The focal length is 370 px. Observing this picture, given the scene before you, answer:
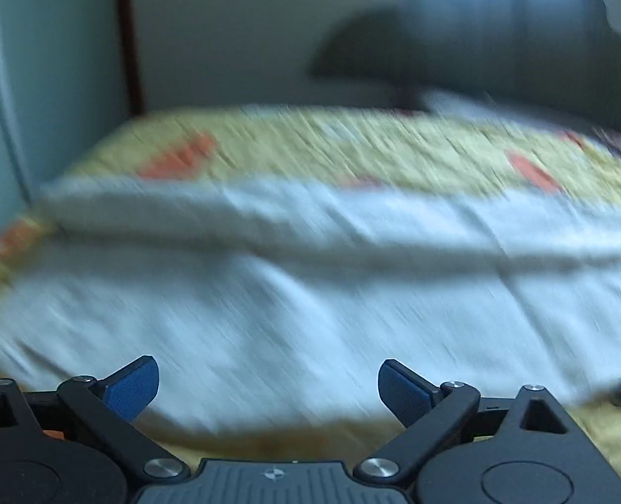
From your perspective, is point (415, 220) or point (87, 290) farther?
point (415, 220)

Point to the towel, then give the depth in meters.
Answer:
[277, 299], 0.248 meters

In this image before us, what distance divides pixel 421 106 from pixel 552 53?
0.856m

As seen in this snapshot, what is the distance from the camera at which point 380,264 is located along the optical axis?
1.012ft

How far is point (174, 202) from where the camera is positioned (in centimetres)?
29.1

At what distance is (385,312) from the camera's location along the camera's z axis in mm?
262

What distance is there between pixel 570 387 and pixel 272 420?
0.213 metres

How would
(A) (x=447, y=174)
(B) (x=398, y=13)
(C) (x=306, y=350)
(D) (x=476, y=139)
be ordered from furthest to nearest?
1. (B) (x=398, y=13)
2. (D) (x=476, y=139)
3. (A) (x=447, y=174)
4. (C) (x=306, y=350)

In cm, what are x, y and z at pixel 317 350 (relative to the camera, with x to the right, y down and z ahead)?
(0.5, 5.9, 21.8)

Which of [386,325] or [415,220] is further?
[415,220]

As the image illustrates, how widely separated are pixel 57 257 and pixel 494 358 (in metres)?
0.376

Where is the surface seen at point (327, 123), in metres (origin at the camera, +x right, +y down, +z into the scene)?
(0.035, -0.243, 0.667)

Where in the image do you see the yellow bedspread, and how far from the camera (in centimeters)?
(376, 140), 59.2 centimeters

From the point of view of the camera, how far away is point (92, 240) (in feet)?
1.011

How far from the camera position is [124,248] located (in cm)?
30.0

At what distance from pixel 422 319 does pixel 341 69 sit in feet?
4.431

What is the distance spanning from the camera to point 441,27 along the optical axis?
48.32 inches

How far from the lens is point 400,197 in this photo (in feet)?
1.205

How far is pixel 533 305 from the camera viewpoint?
0.274m
